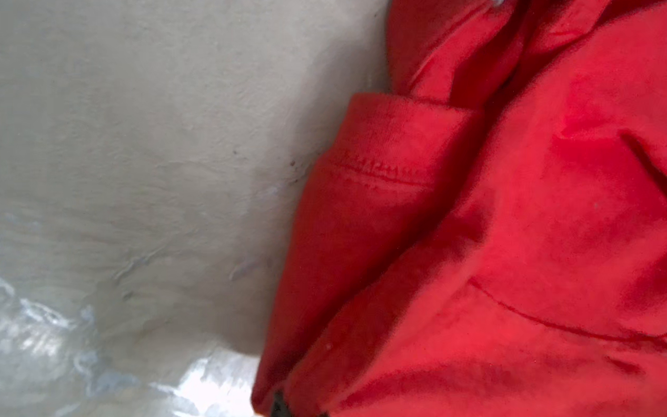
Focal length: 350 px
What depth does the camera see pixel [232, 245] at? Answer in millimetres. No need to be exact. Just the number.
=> 105
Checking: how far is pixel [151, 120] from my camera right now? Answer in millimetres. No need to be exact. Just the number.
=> 91
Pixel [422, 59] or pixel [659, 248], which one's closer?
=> pixel [422, 59]
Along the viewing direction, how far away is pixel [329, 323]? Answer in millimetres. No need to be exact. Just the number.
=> 102
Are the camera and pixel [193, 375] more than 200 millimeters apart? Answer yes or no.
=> No.
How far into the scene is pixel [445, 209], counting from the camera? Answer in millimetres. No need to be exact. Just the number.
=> 111
